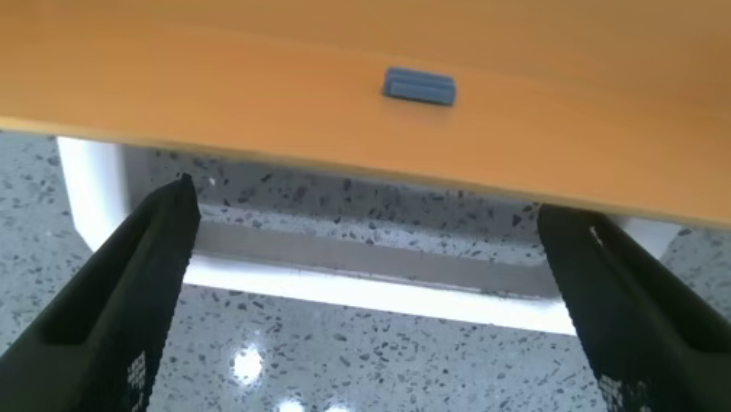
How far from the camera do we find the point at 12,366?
0.221ft

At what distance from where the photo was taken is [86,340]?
0.239 ft

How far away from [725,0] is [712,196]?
72mm

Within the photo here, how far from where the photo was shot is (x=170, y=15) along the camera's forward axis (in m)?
0.12

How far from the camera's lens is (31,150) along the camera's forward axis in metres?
0.14

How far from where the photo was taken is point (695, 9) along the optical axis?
0.413 ft

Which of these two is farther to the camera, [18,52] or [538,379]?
[538,379]

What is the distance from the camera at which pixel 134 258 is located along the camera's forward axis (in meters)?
0.09

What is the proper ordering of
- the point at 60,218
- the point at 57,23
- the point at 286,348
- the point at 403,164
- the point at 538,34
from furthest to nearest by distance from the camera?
the point at 286,348 > the point at 60,218 > the point at 538,34 > the point at 57,23 > the point at 403,164

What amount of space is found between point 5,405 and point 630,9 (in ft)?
0.51

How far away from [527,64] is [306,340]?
0.12 metres

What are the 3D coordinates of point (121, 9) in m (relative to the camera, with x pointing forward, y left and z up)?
(0.119, 0.064, 0.051)

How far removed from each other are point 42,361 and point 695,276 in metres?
0.19

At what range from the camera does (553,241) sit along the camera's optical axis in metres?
0.12

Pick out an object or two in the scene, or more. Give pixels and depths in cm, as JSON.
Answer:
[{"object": "white handle bar", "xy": [366, 285], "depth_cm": 12.4}]

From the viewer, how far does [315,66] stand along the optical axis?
0.358 ft

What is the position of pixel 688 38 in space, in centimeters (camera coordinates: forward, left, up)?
(12.9, -8.4, 4.3)

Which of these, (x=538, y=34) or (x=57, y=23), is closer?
(x=57, y=23)
